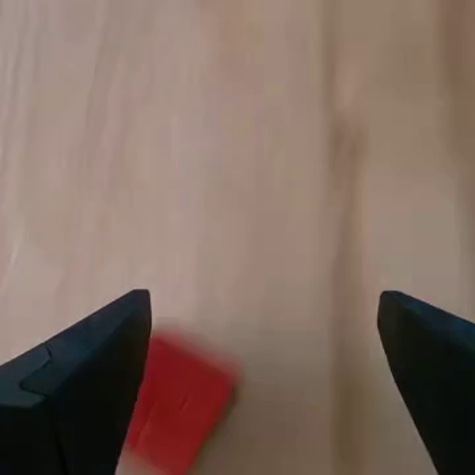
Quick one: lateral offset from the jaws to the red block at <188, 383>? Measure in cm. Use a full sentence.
The off-center distance of the red block at <188, 383> from the gripper centerline is 2.1 cm to the left.
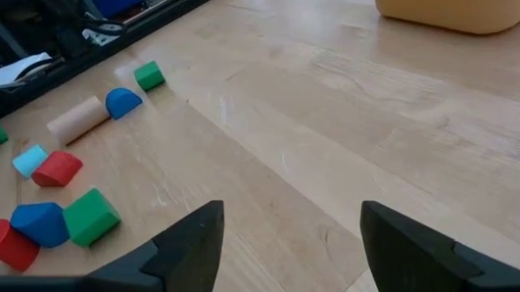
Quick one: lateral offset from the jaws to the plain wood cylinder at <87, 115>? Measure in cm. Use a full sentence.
The off-center distance of the plain wood cylinder at <87, 115> from the gripper centerline is 20.7 cm to the left.
